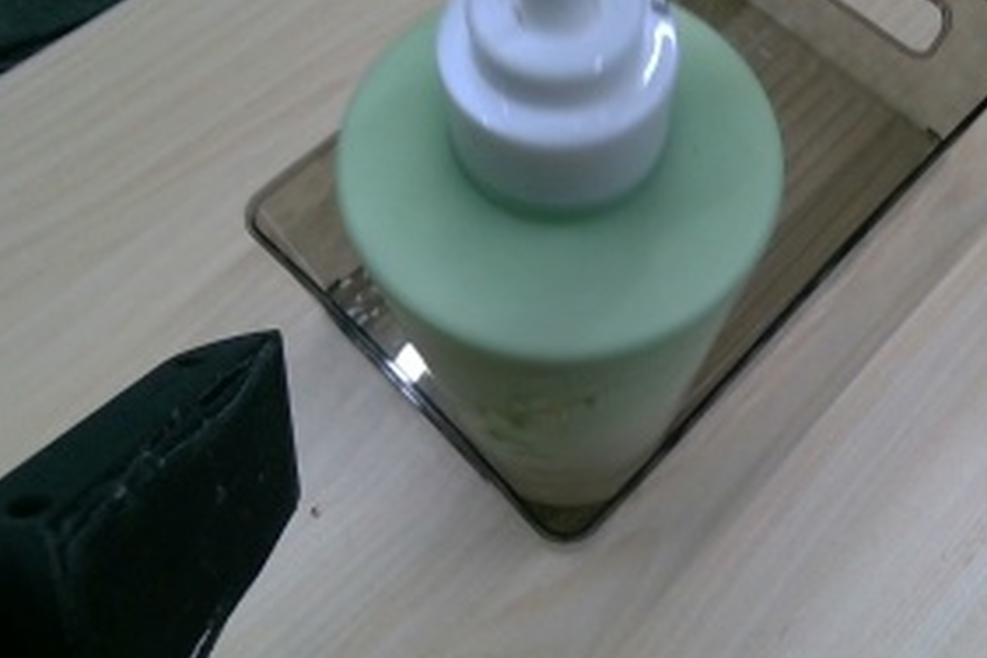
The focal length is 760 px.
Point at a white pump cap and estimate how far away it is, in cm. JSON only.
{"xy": [554, 50], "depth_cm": 10.1}
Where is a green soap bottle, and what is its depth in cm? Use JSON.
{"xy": [561, 169], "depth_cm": 11.1}
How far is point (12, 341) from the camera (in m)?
0.313
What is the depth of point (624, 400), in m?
0.148
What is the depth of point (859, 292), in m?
0.329
